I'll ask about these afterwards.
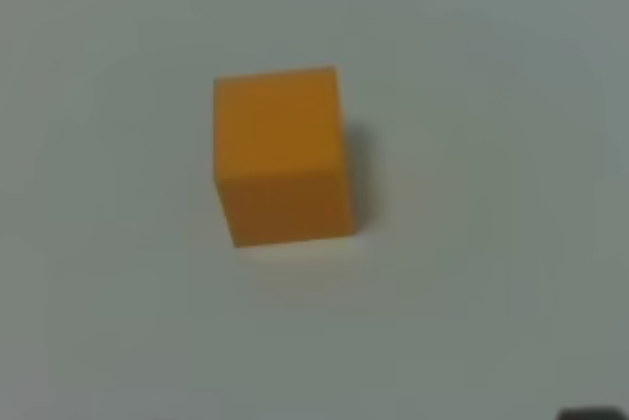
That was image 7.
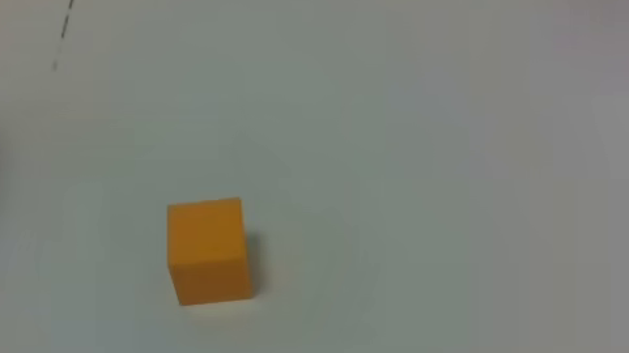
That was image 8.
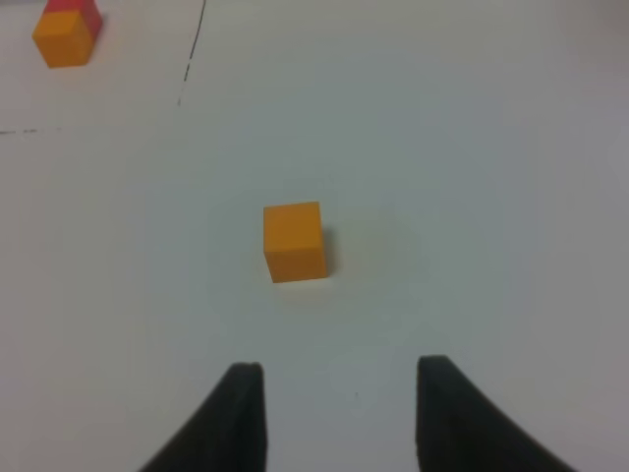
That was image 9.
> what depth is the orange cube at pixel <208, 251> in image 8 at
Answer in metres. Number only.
0.390
